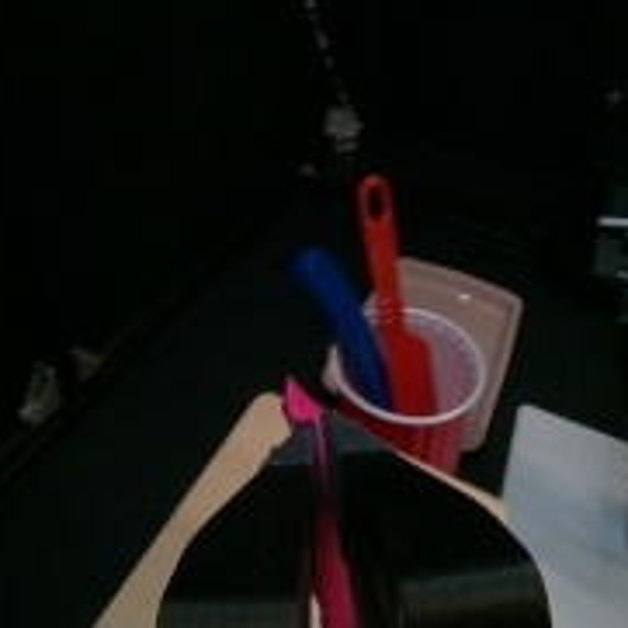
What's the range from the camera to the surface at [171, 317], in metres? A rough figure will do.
Roughly 0.57 m

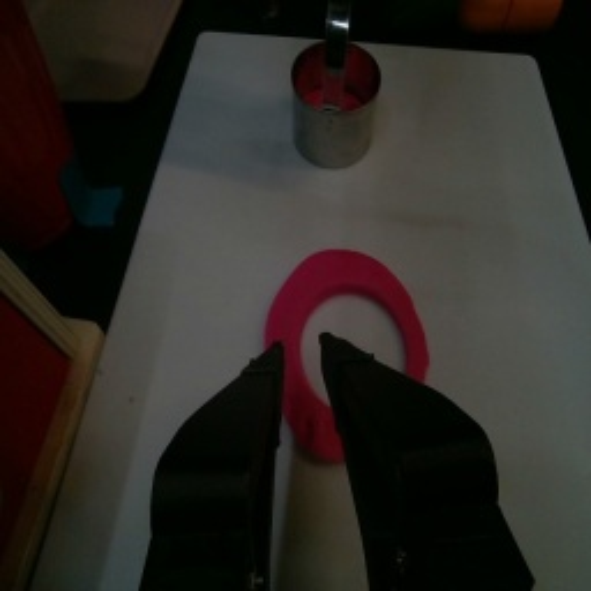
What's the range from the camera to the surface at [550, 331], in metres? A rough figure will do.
Roughly 0.19 m

